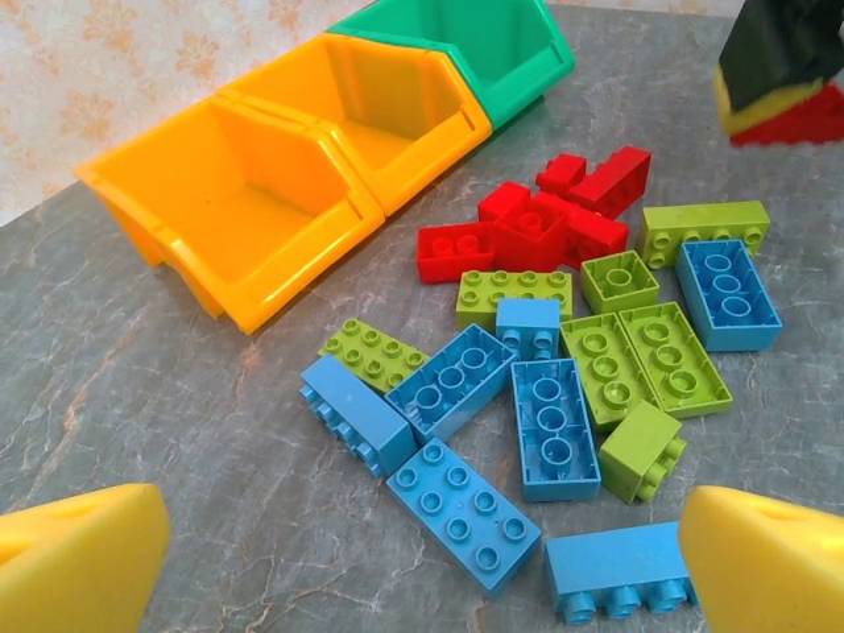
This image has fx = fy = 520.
Which way, right or left, should you tell someone standing in front of the camera and facing it to turn so the lime green lego seen at (669, 227) is straight ahead?

Left

Would the blue lego seen at (561, 471) survive a crop that discards the right half of the image?

No

If a robot that mixes up left and right were told to grab the one on the left in this view, which of the blue brick seen at (464, 513) or the lime green lego seen at (669, 227) would it grab?

The lime green lego

Is the gripper's horizontal pixel coordinate larger or smaller than the blue lego seen at (561, 471)'s, when x is measured from the left edge of the camera image?

Smaller

